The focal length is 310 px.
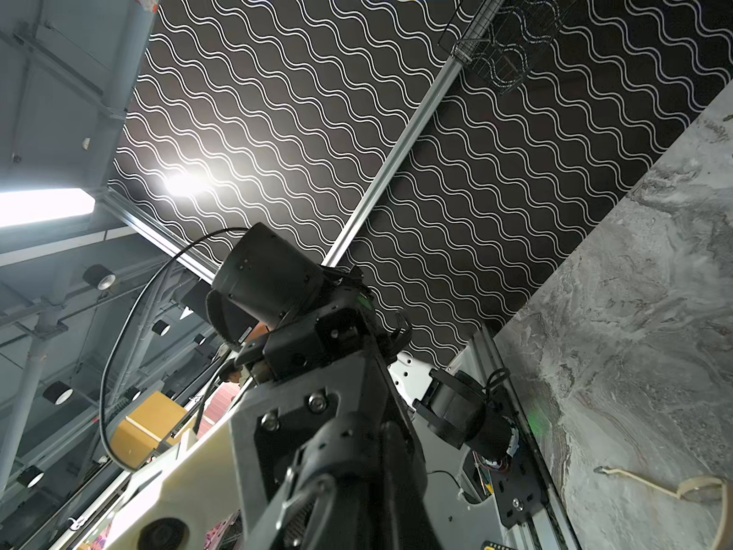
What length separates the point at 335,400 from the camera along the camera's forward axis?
11.9 cm

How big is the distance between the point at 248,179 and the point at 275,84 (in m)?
0.196

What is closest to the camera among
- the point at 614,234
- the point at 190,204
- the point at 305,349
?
the point at 305,349

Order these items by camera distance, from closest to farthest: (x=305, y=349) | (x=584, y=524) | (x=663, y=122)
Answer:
(x=305, y=349) < (x=584, y=524) < (x=663, y=122)

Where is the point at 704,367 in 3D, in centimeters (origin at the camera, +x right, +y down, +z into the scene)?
(33.9, 8.6, 29.8)

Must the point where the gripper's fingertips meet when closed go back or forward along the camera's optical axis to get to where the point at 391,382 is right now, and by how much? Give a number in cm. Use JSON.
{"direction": "forward", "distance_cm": 3.4}

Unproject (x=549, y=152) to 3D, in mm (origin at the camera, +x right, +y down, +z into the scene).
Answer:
(373, -232, 608)

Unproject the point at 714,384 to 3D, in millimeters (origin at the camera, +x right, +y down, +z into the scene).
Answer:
(333, 98, 284)

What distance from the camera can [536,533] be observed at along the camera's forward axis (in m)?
0.360

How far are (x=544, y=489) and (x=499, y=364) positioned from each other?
243mm

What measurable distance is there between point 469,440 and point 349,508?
1.446ft

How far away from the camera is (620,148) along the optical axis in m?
0.587

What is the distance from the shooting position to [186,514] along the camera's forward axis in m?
0.140

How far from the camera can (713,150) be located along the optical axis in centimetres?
42.9

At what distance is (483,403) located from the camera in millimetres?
430

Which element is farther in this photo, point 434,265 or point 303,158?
point 434,265

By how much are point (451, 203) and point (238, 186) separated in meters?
0.484

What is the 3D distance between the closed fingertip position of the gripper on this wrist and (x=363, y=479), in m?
0.024

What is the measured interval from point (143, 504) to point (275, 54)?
2.297 feet

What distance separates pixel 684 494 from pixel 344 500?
1.207 ft

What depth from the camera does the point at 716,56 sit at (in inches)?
20.50

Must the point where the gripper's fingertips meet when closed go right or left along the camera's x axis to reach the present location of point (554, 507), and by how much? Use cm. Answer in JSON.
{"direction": "right", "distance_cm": 21.5}

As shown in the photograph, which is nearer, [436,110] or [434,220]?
[436,110]

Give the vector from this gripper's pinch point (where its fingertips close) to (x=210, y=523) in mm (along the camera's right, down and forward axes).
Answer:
(-75, 57, 49)

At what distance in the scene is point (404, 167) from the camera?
2.161 ft

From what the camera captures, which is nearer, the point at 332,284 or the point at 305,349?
the point at 305,349

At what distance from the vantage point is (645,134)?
0.573m
